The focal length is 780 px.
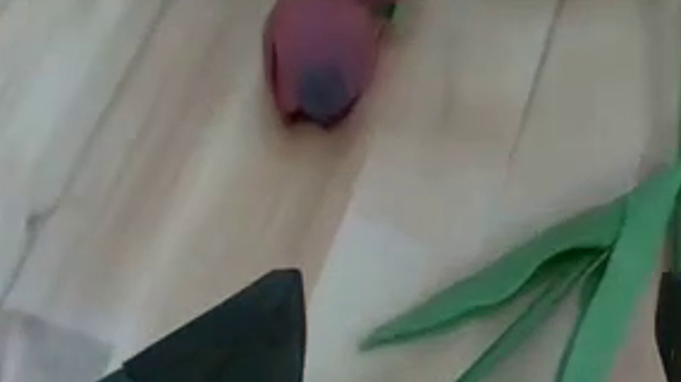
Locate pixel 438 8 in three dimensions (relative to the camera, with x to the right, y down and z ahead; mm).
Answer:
(35, -64, 267)

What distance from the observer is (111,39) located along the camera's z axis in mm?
247

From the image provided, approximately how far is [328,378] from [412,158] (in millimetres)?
73

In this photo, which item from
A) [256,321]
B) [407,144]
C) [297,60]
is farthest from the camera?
[407,144]

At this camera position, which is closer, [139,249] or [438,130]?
[139,249]

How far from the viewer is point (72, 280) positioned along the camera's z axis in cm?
22.2

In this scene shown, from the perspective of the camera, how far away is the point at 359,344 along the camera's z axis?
225mm

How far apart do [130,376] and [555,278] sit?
0.582 feet

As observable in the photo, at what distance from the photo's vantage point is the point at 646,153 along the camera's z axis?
0.850 ft

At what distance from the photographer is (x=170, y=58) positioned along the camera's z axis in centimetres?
24.8

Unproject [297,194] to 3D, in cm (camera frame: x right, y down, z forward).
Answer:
(-1.2, 0.1, 23.8)

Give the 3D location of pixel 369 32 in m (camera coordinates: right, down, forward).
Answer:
(0.009, -0.047, 0.229)

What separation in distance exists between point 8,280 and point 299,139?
0.298 feet

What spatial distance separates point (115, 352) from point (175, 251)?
0.032 metres

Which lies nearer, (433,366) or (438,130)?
(433,366)

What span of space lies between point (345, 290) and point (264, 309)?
0.140 metres

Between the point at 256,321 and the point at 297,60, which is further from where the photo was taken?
the point at 297,60

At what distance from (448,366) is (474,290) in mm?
24

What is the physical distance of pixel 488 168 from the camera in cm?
24.9

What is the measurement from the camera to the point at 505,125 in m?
0.255

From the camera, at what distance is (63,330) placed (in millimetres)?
218

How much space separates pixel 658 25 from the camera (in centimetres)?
27.8

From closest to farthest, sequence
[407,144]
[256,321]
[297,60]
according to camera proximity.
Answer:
[256,321]
[297,60]
[407,144]
